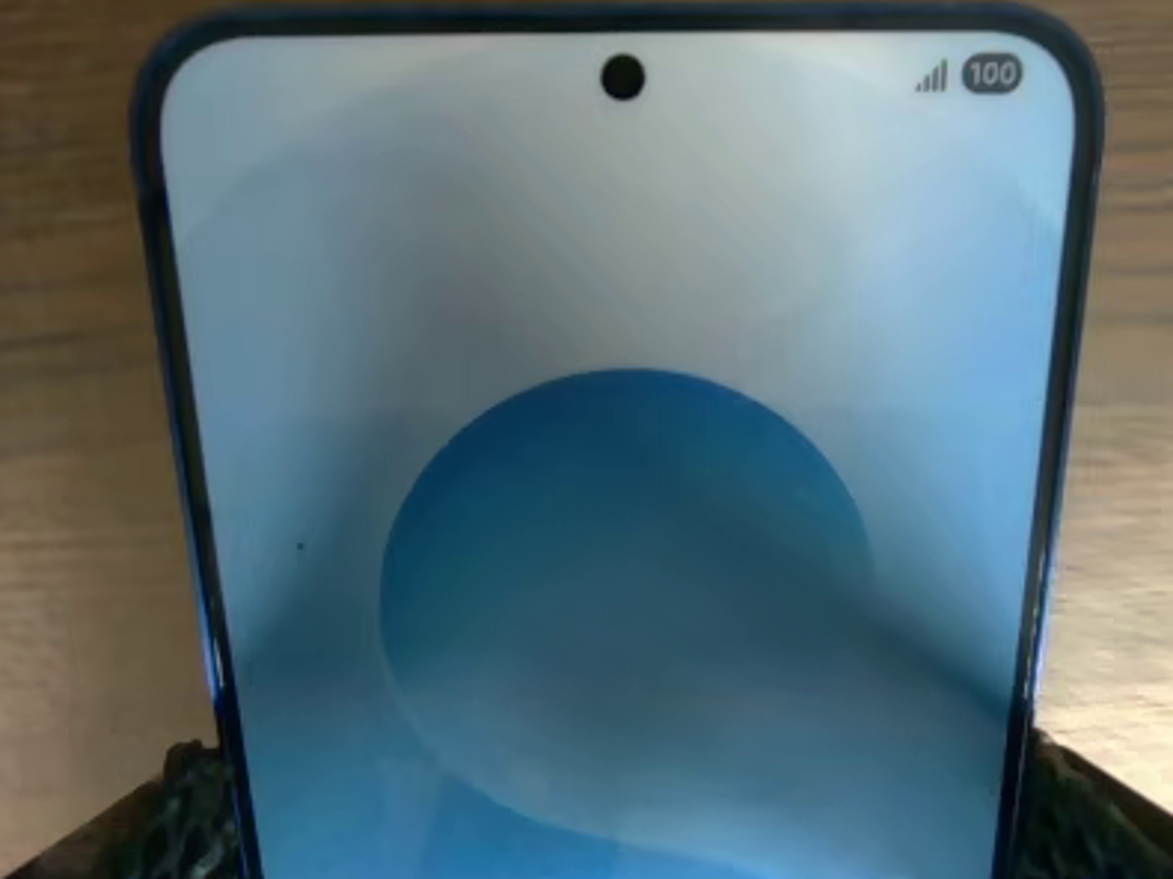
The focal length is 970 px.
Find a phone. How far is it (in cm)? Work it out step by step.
Location: (622, 268)
Edge pixels: (185, 498), (1058, 498)
Size in pixels = 1058 - 185 = 873 px
Real size ≈ 7.7 cm
Depth = focal length × real size / size in pixels = 970 × 7.7 / 873 = 8.6 cm
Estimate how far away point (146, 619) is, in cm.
13.3
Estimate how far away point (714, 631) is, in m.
0.087
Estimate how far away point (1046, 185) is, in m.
0.079
